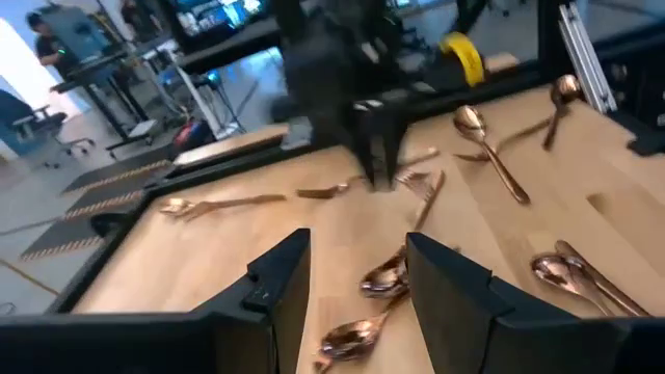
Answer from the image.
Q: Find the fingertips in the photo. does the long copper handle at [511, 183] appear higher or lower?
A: Higher
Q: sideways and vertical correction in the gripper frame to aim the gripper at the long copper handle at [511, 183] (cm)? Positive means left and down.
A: [-18.1, 6.2]
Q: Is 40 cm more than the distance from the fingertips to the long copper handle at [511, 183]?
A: Yes
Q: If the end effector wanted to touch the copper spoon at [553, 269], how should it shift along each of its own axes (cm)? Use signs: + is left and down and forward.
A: [-16.7, 9.8, 13.8]
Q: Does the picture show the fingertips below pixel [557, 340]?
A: No
